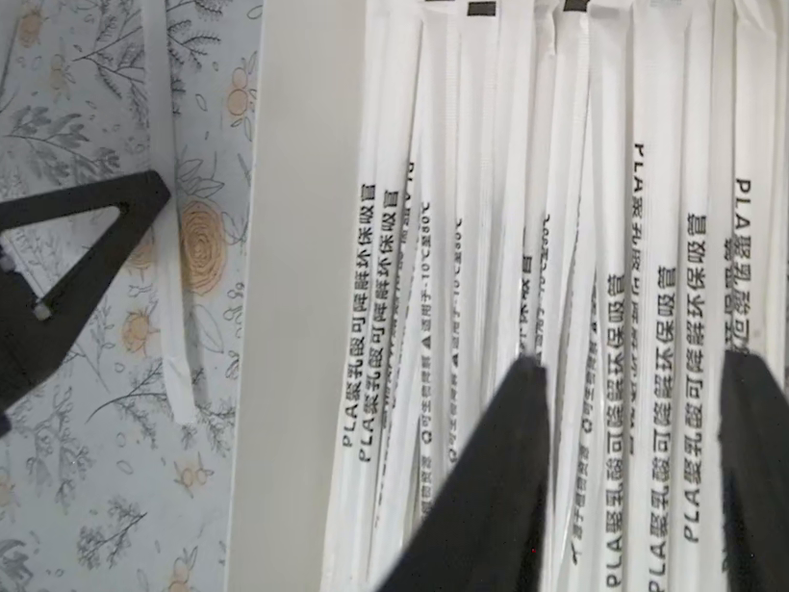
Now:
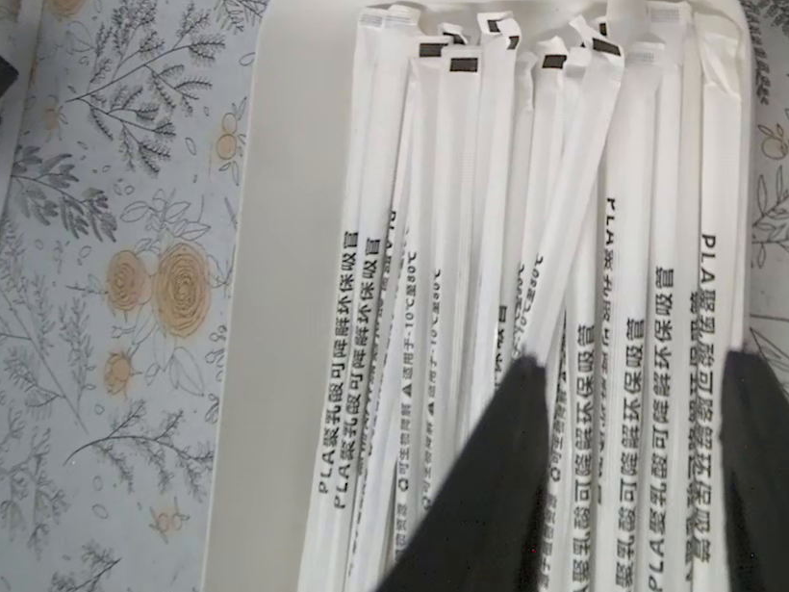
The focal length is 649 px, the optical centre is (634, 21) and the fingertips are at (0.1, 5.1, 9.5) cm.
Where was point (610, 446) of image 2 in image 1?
[642, 396]
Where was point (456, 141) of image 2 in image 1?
[475, 87]
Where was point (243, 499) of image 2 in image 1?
[267, 454]
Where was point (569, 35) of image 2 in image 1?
out of view
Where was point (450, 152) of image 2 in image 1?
[469, 99]
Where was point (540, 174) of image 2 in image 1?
[563, 121]
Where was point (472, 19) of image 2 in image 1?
out of view
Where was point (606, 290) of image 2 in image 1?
[636, 238]
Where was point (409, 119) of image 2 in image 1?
[425, 68]
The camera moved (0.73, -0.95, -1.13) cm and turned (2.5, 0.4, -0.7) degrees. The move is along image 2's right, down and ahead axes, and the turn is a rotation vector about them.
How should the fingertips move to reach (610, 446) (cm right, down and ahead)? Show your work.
Same point in image 1: (642, 396)
Lens distortion: small
Corrected for the turn = (642, 396) rotated by (-2.5, -0.4, 0.7) degrees = (633, 435)
Parallax in x = 633 − 610 = 23 px
Pixels from centre = 633 − 634 = -1 px
Depth = (focal length × move right − pixels from centre × move ahead) / parallax = (649 × 0.73 − (-1) × (-1.13)) / 23 = (473.77 − 1.13) / 23 = 472.64 / 23 = 20.5 cm
Right of the camera ≈ -0.7 cm
Down from the camera ≈ 12.5 cm
Offset = (right, down, depth) − fingertips = (-0.7, 12.5, 20.5) − (0.1, 5.1, 9.5) = (-0.8, 7.4, 11.0) cm
Would closing now pinch that exact spot? no
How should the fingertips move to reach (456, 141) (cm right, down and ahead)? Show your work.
Same point in image 1: (475, 87)
Lens distortion: small, but non-square pixels can throw off triangulation
Depth ≈ 24.3 cm
Right of the camera ≈ -6.6 cm
Down from the camera ≈ 4.2 cm
Offset = (right, down, depth) − fingertips = (-6.6, 4.2, 24.3) − (0.1, 5.1, 9.5) = (-6.7, -0.9, 14.8) cm
Would closing now pinch that exact spot? no
